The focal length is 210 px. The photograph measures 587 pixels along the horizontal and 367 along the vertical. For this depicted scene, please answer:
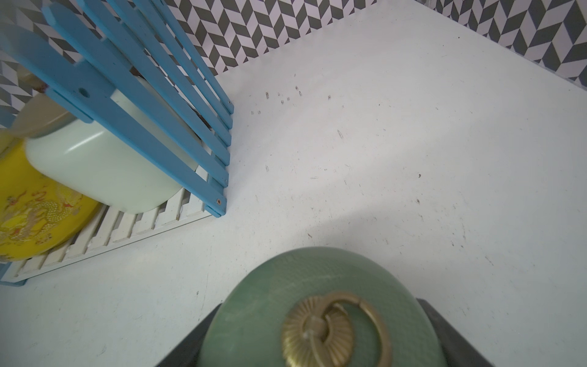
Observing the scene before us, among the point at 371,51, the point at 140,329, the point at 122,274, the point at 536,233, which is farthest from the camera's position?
the point at 371,51

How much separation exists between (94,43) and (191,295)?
192mm

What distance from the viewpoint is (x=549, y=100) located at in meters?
0.205

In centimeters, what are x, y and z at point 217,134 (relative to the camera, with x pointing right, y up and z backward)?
(-11.6, 6.9, -26.8)

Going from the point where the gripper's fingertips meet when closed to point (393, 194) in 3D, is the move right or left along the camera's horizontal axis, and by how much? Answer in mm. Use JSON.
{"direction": "right", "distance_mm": 76}

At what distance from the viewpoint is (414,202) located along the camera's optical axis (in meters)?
0.183

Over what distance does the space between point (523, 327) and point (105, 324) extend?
336 millimetres

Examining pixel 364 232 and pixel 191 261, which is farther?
pixel 191 261

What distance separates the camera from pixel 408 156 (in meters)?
0.210

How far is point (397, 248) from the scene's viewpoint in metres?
0.166

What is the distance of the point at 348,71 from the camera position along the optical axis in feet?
1.064

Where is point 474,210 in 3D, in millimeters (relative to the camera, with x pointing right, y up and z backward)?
(137, -15, -167)

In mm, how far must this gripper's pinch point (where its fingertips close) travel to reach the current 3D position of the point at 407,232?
111

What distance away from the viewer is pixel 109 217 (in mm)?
256

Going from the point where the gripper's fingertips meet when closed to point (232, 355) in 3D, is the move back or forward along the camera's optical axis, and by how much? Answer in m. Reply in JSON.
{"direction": "back", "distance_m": 0.033}

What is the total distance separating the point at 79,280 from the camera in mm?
233

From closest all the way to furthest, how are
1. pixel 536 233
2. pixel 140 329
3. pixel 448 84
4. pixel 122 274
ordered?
pixel 536 233 < pixel 140 329 < pixel 122 274 < pixel 448 84

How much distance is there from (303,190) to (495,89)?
240mm

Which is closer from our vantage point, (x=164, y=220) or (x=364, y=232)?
(x=364, y=232)

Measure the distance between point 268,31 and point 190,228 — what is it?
0.408 meters

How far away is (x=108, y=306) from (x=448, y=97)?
424mm

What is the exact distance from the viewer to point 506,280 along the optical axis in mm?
138

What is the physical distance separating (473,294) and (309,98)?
28.0cm

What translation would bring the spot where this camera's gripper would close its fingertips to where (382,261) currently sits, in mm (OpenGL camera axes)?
(56, -1, -69)

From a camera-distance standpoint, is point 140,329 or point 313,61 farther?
point 313,61

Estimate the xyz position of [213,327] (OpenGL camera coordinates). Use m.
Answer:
(-0.033, -0.045, -0.072)

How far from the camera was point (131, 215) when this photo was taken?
0.249m
